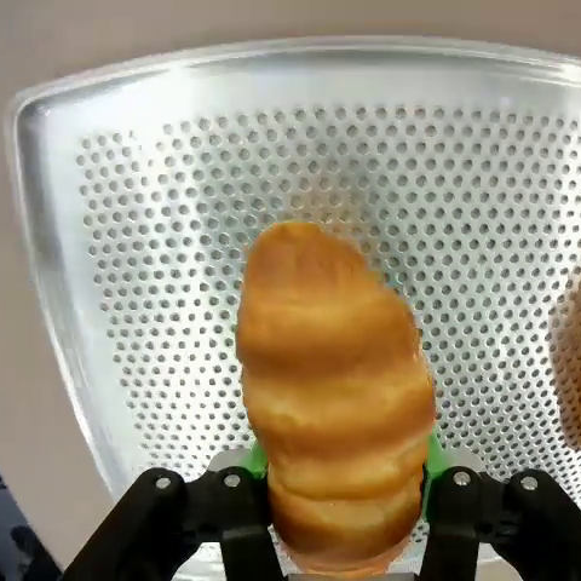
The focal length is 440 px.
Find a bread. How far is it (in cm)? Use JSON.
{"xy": [338, 390], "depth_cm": 9.8}
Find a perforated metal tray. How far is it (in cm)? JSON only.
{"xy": [494, 174], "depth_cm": 17.6}
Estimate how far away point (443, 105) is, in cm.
16.5
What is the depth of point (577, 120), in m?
0.168
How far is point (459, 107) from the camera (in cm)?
16.5
